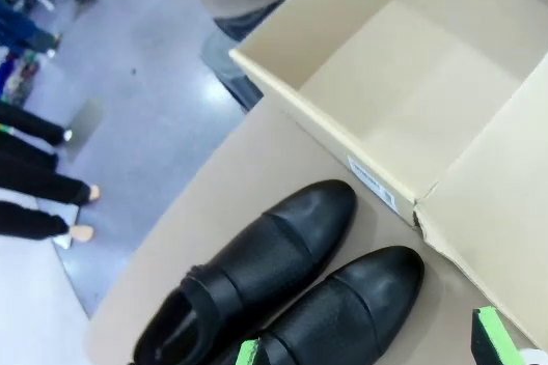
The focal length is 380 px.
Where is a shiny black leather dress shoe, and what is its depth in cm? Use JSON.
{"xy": [221, 303], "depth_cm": 30.7}
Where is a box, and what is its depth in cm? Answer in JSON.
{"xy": [465, 65], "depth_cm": 35.6}
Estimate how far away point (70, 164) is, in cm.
189.9
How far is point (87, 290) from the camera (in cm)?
170.4
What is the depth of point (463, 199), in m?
0.24
